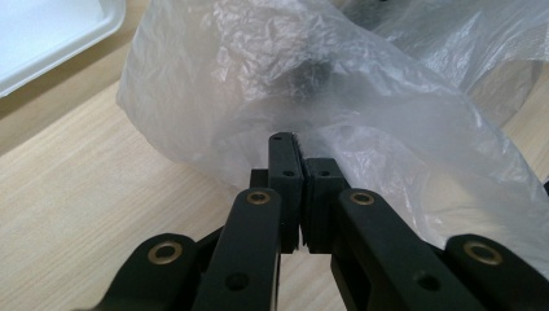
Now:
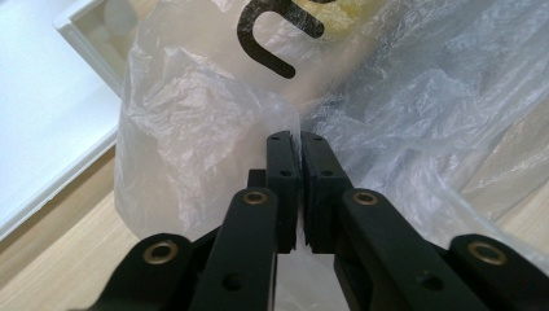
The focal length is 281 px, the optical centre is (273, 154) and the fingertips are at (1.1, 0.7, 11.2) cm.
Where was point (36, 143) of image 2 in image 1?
out of view
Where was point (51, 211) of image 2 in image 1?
[5, 117]
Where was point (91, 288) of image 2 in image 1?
[49, 207]
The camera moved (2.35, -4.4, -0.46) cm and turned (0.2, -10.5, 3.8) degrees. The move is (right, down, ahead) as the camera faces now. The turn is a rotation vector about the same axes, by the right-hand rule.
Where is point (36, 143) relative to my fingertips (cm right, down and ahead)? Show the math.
Match in image 1: out of view, so can't triangulate
Estimated depth ≈ 18.9 cm
Right of the camera ≈ -16.1 cm
Down from the camera ≈ -0.8 cm
From the fingertips = (right, down, depth) - fingertips = (-16.1, -0.8, 18.9) - (1.1, 0.7, 11.2) = (-17.2, -1.5, 7.7) cm
Is that point where the fingertips would close? no
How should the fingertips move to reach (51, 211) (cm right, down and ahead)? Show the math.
Match in image 1: (5, 117)
Lens distortion: small
Corrected for the turn = (5, 117) rotated by (-0.2, 10.5, -3.8) degrees = (88, 137)
Shift in y = 137 - 211 = -74 px
Pixels from centre = 137 - 154 = -17 px
Depth = (focal length * move down - pixels from centre * move ahead) / shift = (281 * (-4.4) - (-17) * (-0.46)) / (-74) = (-1236.4 - 7.82) / (-74) = -1244.22 / (-74) = 16.8 cm
Right of the camera ≈ -13.4 cm
Down from the camera ≈ 3.5 cm
From the fingertips = (right, down, depth) - fingertips = (-13.4, 3.5, 16.8) - (1.1, 0.7, 11.2) = (-14.5, 2.8, 5.6) cm
Is that point where the fingertips would close? no
